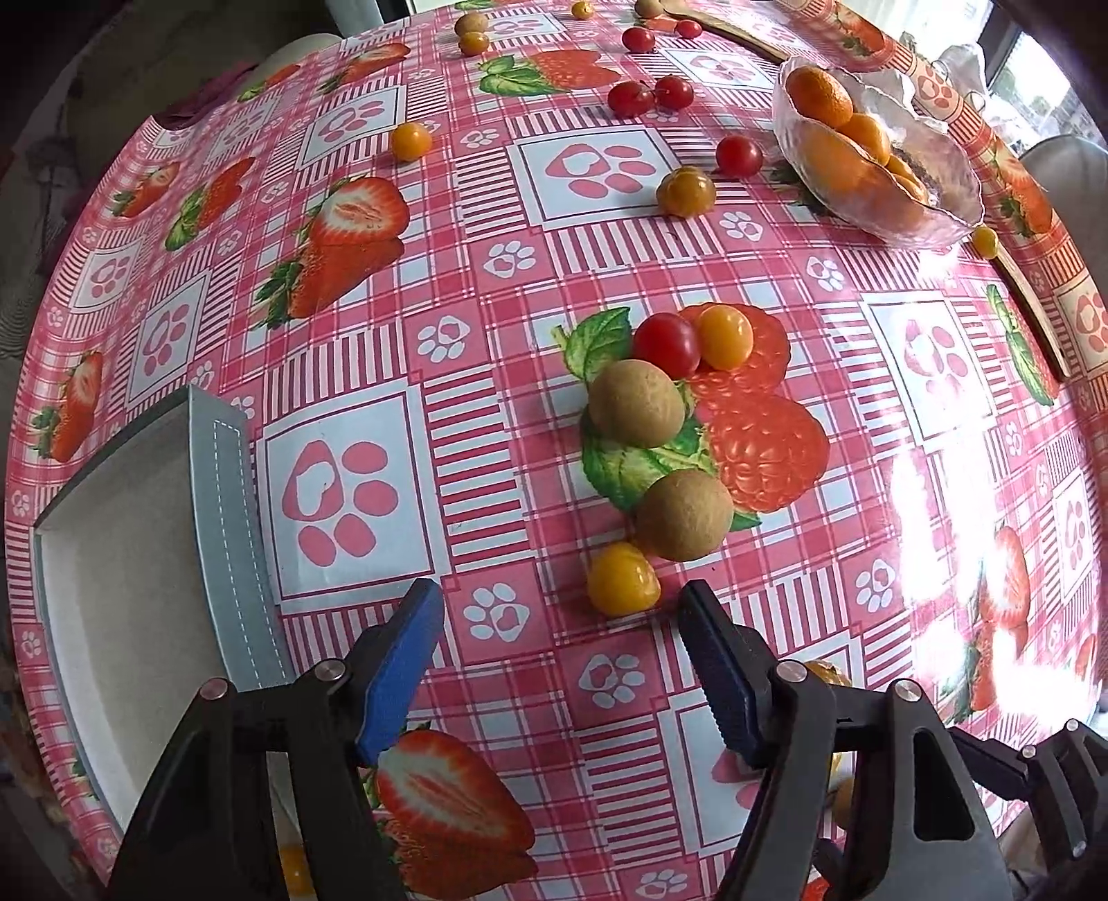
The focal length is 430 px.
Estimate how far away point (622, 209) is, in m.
0.150
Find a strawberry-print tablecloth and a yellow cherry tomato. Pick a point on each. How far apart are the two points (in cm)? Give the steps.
Strawberry-print tablecloth: pixel (484, 387), depth ≈ 13.8 cm
Yellow cherry tomato: pixel (621, 579), depth ≈ 10.9 cm
Gap in the image plane ≈ 6.9 cm
Depth gap = 13.8 - 10.9 = 2.9 cm
Distance = √(gap in the image plane² + depth gap²) = √(6.9² + 2.9²) = 7.5 cm
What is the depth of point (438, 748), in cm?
11.6
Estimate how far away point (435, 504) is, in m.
0.131
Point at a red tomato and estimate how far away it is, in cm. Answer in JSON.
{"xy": [666, 344], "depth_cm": 12.0}
